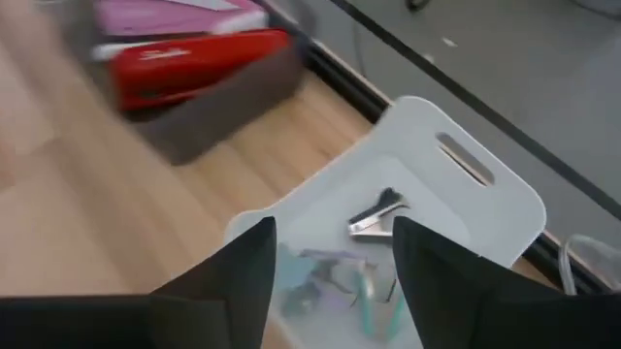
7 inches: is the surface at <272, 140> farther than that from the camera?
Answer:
Yep.
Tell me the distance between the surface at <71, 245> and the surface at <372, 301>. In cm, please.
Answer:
Approximately 25 centimetres.
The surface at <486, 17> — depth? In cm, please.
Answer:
Approximately 171 centimetres.
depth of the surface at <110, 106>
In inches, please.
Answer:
Approximately 13 inches.
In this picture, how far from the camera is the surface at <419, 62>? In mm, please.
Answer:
Approximately 1533 millimetres.
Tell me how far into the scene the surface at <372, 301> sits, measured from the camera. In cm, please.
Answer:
Approximately 24 centimetres.
